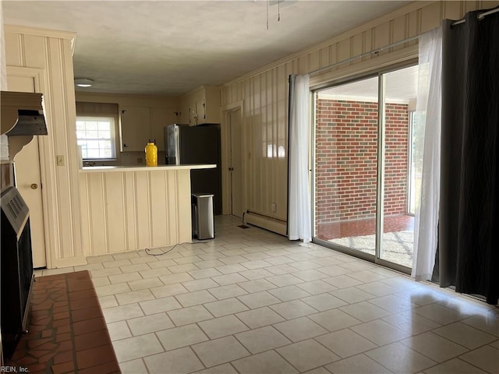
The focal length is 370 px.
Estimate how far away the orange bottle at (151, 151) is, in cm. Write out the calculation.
Endpoints: (150, 139), (151, 166)
Real size ≈ 35.0 cm
Size in the image = √((151 - 150)² + (166 - 139)²) = 27 px
Depth = focal length · real size / size in the image = 370 · 35.0 / 27 = 479.6 cm
